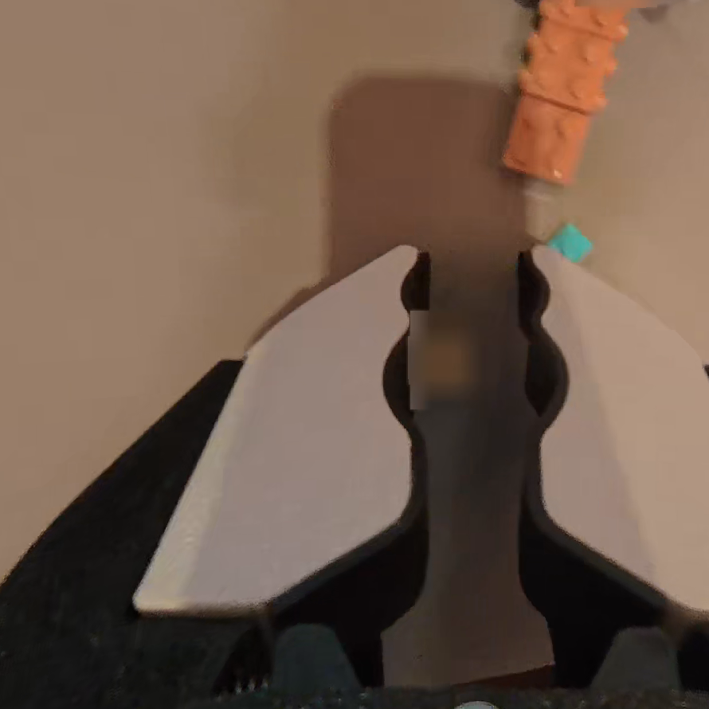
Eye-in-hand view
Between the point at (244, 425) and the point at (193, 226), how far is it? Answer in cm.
9.0
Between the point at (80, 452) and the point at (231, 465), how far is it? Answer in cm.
10.5
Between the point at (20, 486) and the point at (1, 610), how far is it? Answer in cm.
11.7
